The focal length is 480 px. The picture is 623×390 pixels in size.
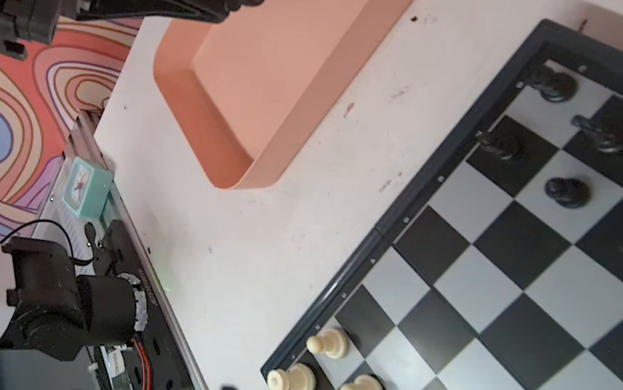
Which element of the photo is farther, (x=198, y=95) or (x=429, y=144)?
(x=198, y=95)

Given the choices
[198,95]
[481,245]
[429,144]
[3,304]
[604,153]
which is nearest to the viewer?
[604,153]

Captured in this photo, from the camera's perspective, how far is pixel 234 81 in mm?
428

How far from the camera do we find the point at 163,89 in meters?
0.432

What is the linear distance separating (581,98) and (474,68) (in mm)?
62

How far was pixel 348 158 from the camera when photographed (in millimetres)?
349

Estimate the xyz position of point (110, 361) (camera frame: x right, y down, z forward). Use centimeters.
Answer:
(-20.6, 16.5, 48.0)

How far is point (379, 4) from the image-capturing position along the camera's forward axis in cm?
31.2

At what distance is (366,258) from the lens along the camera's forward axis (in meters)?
0.308

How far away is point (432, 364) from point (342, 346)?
48 mm

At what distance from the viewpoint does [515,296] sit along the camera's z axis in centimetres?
26.2

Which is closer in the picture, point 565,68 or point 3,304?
point 565,68

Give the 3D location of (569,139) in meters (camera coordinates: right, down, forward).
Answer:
(0.104, -0.025, 0.256)

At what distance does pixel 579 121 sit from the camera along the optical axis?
250mm

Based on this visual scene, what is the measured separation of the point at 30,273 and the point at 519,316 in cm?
33.5

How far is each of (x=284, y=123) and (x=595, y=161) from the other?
0.158 m

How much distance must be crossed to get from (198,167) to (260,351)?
165 mm

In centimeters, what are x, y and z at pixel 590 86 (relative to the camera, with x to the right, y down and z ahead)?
(11.2, -4.6, 25.4)

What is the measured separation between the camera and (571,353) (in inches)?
9.78

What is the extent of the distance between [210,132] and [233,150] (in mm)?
28

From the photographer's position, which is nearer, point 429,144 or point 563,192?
point 563,192

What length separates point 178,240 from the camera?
1.492 feet

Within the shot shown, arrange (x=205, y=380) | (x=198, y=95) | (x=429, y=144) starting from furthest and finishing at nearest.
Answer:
(x=198, y=95), (x=205, y=380), (x=429, y=144)
